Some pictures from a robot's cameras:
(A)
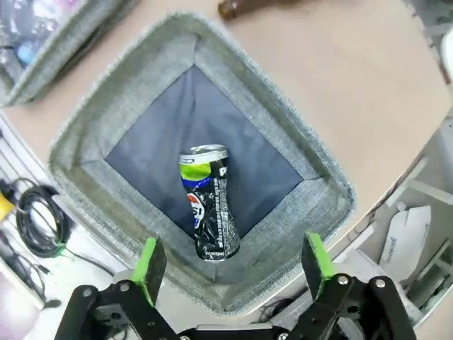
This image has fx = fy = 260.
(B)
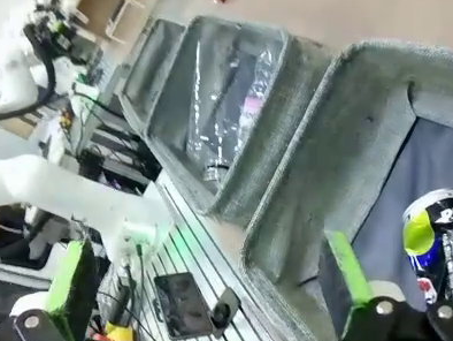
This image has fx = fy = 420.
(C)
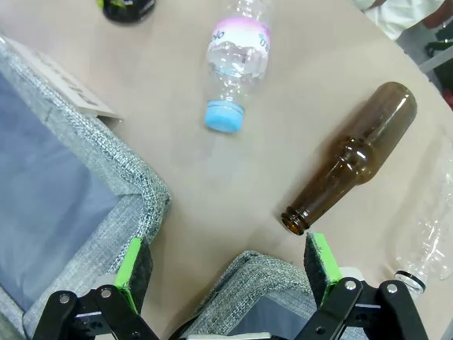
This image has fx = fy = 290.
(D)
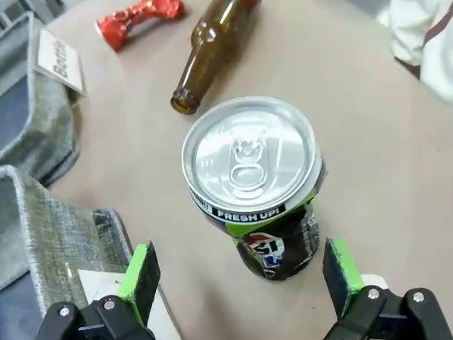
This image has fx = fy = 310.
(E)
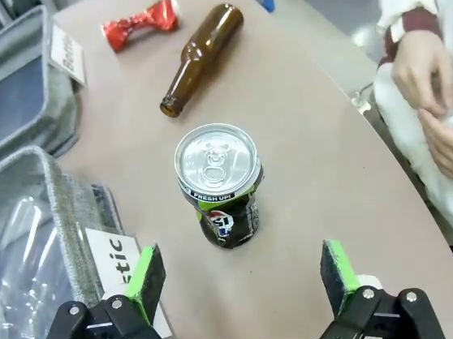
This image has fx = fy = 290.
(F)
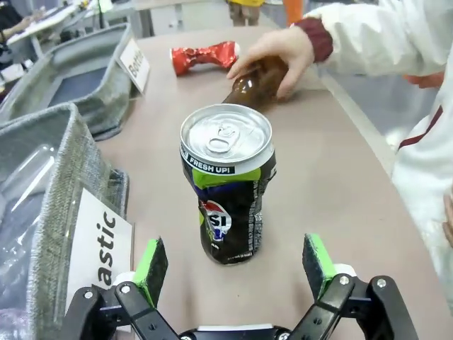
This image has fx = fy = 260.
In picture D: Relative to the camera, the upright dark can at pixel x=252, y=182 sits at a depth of 5 in.
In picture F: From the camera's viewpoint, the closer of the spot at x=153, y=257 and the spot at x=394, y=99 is the spot at x=153, y=257.
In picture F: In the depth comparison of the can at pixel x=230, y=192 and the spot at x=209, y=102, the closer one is the can at pixel x=230, y=192.
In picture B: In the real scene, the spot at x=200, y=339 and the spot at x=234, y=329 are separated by 4 in, point to point.
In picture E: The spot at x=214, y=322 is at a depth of 10 in.
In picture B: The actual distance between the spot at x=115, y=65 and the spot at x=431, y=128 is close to 89 in.
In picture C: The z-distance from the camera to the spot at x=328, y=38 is 12 in.
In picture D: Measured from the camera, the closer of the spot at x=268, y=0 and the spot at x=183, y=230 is the spot at x=183, y=230.
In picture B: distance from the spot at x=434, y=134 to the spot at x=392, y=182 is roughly 2 in
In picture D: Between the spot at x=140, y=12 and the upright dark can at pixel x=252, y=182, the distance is 14 in.
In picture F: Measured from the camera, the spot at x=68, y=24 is 56 in away.
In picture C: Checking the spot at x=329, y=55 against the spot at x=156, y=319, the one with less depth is the spot at x=156, y=319.
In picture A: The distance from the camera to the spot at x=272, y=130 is 12 in.
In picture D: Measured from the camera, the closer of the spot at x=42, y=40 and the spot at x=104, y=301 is the spot at x=104, y=301.
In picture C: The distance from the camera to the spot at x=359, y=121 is 10 in.
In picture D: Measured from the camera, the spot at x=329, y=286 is 5 in away.
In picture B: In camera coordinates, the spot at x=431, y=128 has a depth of 13 in.
